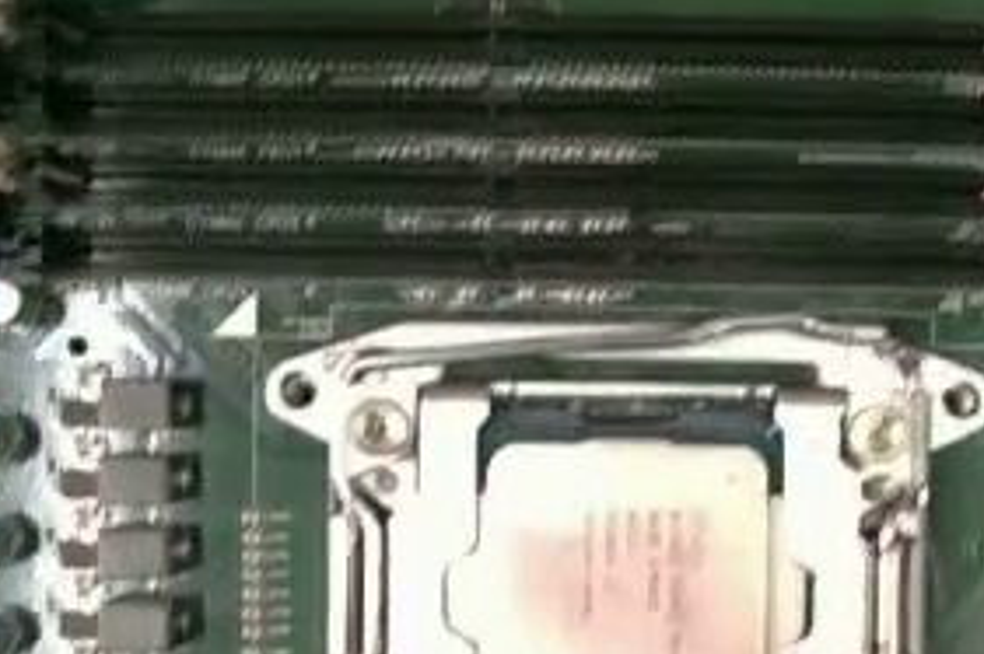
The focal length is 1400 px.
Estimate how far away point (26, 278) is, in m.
0.195
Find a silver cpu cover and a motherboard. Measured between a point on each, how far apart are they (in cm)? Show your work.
Silver cpu cover: at (628, 540), depth ≈ 19.0 cm
Motherboard: at (232, 505), depth ≈ 19.8 cm
Difference in the image plane ≈ 5.6 cm
Depth difference = 19.8 - 19.0 = 0.8 cm
Distance = √(difference in the image plane² + depth difference²) = √(5.6² + 0.8²) = 5.7 cm
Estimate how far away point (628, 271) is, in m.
0.195
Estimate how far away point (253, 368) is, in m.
0.198
